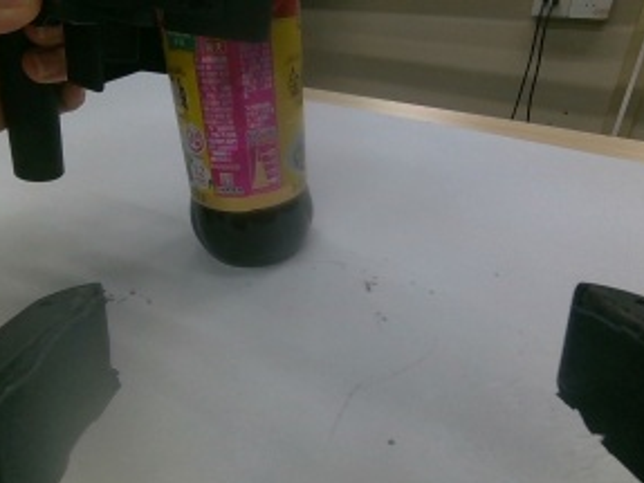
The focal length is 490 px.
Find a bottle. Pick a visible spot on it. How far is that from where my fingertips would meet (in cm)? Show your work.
Where the fingertips would meet: pixel (326, 306), depth ≈ 11.2 cm
Bottle: pixel (234, 77), depth ≈ 19.6 cm
Forward = object depth - fingertip depth = 19.6 - 11.2 = 8.4 cm
Right of the fingertips ≈ -3.0 cm
Down from the fingertips ≈ -8.6 cm
Total distance = √(forward² + right² + down²) = √(8.4² + (-3.0)² + (-8.6)²) = 12.4 cm
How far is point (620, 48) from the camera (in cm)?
118.0
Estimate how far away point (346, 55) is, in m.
1.54
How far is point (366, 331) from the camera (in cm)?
21.3
